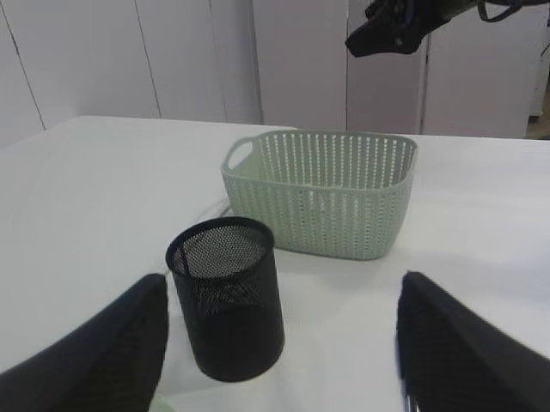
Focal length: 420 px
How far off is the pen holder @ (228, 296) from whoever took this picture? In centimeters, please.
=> approximately 30.1 centimeters
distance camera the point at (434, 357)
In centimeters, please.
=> approximately 9.6 centimeters
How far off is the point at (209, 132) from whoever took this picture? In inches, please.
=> approximately 34.5 inches
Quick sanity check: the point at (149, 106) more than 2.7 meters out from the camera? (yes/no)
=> no
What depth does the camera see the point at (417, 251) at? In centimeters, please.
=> approximately 46.6 centimeters
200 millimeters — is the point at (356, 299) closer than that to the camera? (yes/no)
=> no
